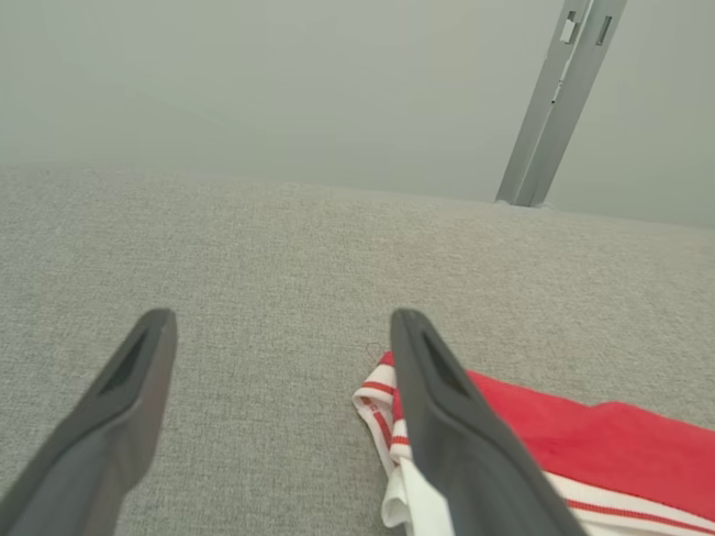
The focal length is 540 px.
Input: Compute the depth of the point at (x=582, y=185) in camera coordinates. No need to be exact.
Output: 34 inches
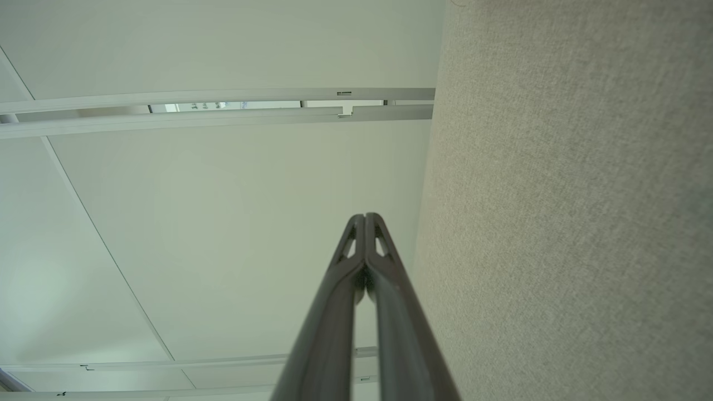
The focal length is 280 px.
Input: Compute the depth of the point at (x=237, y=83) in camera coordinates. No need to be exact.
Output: 25 inches
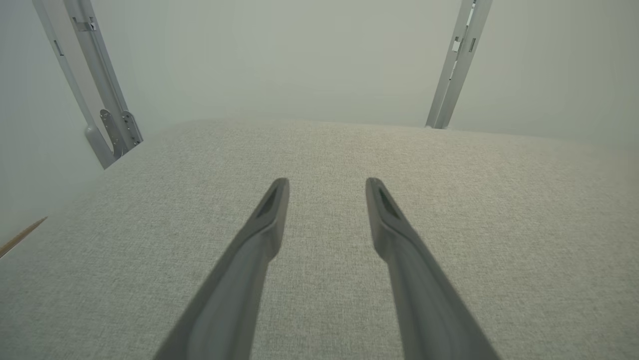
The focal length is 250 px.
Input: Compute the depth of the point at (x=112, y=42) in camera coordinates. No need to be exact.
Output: 26 inches
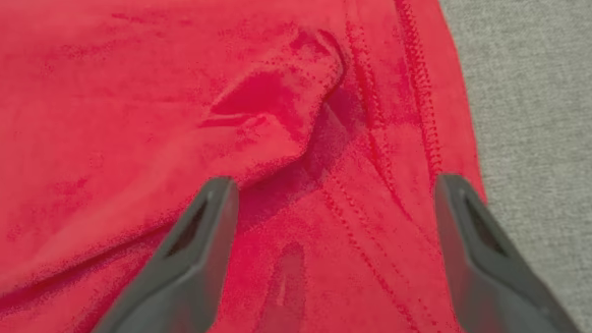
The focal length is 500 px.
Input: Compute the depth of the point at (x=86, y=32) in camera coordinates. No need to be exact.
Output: 7 inches
